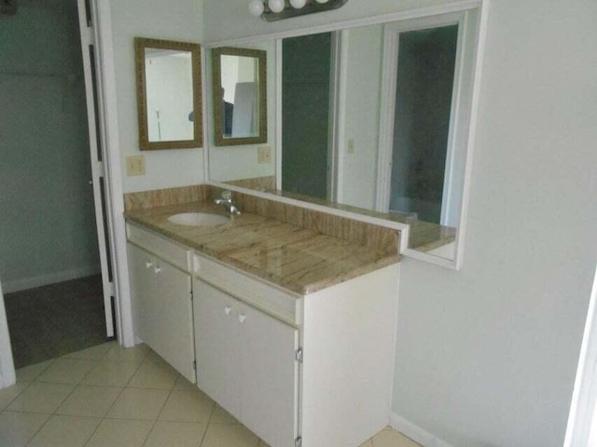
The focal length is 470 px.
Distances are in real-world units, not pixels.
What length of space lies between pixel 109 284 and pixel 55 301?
37.9 inches

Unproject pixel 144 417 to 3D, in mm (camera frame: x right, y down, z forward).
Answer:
(-719, 906, 2182)

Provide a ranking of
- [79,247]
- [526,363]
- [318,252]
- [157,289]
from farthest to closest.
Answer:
[79,247] → [157,289] → [318,252] → [526,363]

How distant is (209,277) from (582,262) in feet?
4.56

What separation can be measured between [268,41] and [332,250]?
1131 mm

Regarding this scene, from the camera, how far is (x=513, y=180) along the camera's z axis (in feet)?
5.02

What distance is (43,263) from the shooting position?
12.0 ft

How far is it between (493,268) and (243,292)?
93 centimetres

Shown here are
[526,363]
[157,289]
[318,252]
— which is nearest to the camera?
[526,363]

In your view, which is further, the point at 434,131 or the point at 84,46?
the point at 84,46

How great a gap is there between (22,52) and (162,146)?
4.97ft

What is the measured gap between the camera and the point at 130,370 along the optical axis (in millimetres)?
2564

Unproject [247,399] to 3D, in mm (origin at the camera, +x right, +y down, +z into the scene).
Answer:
(-210, 729, 1931)

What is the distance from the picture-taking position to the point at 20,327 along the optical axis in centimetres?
301

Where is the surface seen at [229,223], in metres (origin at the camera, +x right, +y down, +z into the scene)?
(-0.35, 0.00, 2.39)

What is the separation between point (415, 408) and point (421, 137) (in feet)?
3.72

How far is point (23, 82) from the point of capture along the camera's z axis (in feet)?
10.9

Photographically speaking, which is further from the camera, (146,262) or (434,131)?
(146,262)

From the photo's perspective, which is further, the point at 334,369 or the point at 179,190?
the point at 179,190

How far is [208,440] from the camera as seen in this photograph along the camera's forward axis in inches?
80.0

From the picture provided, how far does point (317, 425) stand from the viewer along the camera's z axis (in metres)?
1.76

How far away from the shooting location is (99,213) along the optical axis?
8.63ft

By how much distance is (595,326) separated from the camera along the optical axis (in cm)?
144
